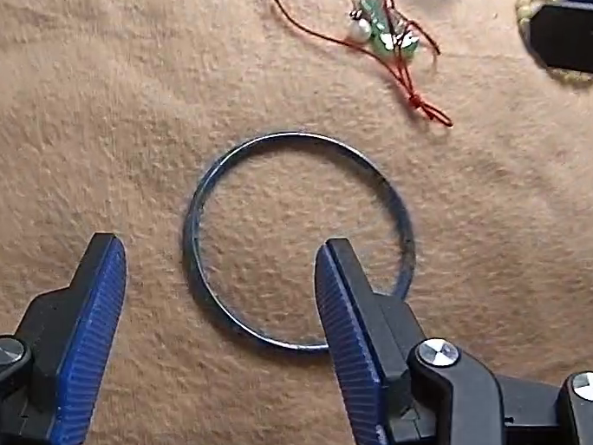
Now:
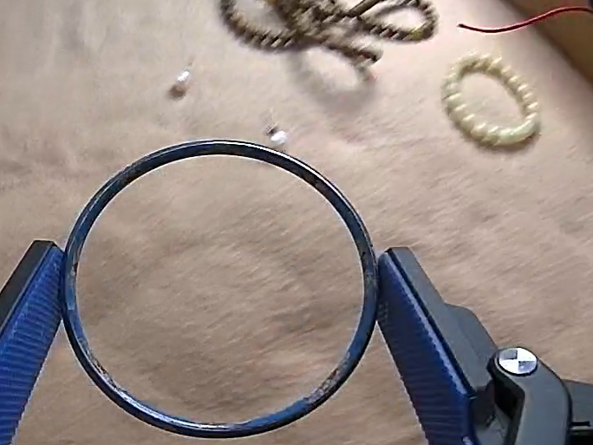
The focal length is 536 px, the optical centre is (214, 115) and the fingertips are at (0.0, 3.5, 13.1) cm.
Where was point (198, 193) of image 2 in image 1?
[272, 75]
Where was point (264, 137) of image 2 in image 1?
[344, 23]
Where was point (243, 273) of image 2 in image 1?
[328, 178]
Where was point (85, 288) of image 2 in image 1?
[135, 180]
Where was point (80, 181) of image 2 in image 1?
[124, 43]
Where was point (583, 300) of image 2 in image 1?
out of view
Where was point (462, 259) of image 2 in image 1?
[541, 193]
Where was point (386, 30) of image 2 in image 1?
out of view
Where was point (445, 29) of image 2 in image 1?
out of view
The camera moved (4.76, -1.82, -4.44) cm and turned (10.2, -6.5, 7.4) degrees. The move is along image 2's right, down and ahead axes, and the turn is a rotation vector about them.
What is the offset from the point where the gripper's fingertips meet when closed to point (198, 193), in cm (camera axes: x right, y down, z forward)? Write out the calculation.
In image 1: (272, 75)
Lens distortion: small
Corrected for the turn = (272, 75) rotated by (-10.2, 6.5, -7.4) degrees = (335, 159)
Shift in x = 335 - 198 = 137 px
Pixels from centre = 335 - 214 = 121 px
Depth = (focal length * move right - pixels from centre * move ahead) / shift = (536 * 4.76 - 121 * (-4.44)) / 137 = (2551.36 - (-537.24)) / 137 = 3088.6 / 137 = 22.5 cm
Right of the camera = (x - centre x) * depth / focal length = (198 - 214) * 22.5 / 536 = -0.7 cm
Down from the camera = (y - centre y) * depth / focal length = (193 - 115) * 22.5 / 536 = 3.3 cm
From the fingertips = (right, down, depth) - fingertips = (-0.7, 3.3, 22.5) - (0.0, 3.5, 13.1) = (-0.7, -0.2, 9.4) cm
Between the fingers? no
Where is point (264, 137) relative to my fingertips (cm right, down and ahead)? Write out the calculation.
In image 1: (344, 23)
Lens distortion: small
Corrected for the turn = (344, 23) rotated by (-10.2, 6.5, -7.4) degrees = (400, 98)
Shift in x = 400 - 264 = 136 px
Pixels from centre = 400 - 214 = 186 px
Depth = (focal length * move right - pixels from centre * move ahead) / shift = (536 * 4.76 - 186 * (-4.44)) / 136 = (2551.36 - (-825.84)) / 136 = 3377.2 / 136 = 24.8 cm
Right of the camera = (x - centre x) * depth / focal length = (264 - 214) * 24.8 / 536 = 2.3 cm
Down from the camera = (y - centre y) * depth / focal length = (137 - 115) * 24.8 / 536 = 1.0 cm
From the fingertips = (right, down, depth) - fingertips = (2.3, 1.0, 24.8) - (0.0, 3.5, 13.1) = (2.3, -2.5, 11.7) cm
Between the fingers? no
